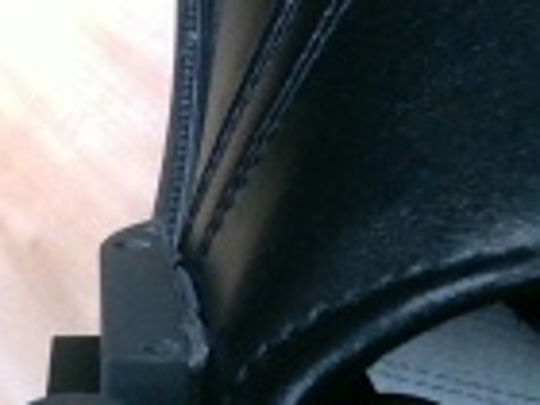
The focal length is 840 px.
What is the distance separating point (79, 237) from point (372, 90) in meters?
0.240

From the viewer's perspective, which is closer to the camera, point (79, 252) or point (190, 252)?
point (190, 252)

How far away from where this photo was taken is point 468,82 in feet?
0.276

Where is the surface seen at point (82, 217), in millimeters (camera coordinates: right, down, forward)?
(-72, 6, 315)

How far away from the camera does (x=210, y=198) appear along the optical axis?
10.4cm

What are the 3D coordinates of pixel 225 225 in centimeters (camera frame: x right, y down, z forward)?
(-0.5, 0.3, 9.6)

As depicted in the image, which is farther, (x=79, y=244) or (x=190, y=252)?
(x=79, y=244)

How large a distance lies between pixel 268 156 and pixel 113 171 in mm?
231

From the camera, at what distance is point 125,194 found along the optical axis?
1.026 ft

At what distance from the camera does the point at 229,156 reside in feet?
0.332

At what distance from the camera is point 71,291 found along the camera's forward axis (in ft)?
1.006

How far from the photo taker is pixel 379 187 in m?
0.083

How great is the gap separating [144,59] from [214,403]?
259 mm

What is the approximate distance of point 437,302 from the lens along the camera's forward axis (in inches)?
3.02

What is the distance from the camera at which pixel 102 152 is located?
321mm

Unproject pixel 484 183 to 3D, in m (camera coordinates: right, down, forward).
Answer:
(0.019, -0.002, 0.080)

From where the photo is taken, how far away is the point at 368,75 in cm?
8.9

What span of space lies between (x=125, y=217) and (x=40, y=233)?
3.7cm

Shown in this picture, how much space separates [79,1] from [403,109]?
286mm

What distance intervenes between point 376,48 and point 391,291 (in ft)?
0.088
